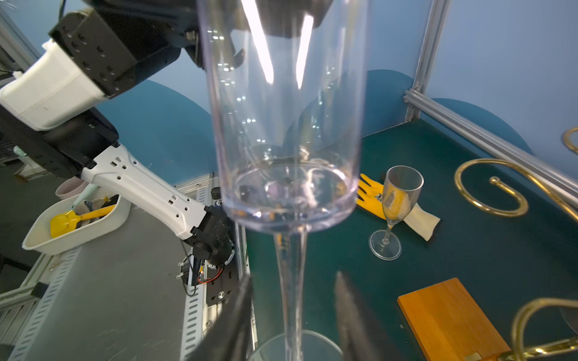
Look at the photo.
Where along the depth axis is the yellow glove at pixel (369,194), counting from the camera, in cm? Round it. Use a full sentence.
The depth of the yellow glove at pixel (369,194) is 56 centimeters.
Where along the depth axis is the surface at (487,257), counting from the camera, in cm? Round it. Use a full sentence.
The depth of the surface at (487,257) is 44 centimeters.
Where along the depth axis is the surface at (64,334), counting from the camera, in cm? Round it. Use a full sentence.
The depth of the surface at (64,334) is 47 centimeters.
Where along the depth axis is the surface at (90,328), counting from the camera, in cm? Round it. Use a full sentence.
The depth of the surface at (90,328) is 47 centimeters.
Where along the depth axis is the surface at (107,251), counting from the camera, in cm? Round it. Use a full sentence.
The depth of the surface at (107,251) is 60 centimeters.
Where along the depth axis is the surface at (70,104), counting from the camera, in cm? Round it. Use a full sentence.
The depth of the surface at (70,104) is 23 centimeters.
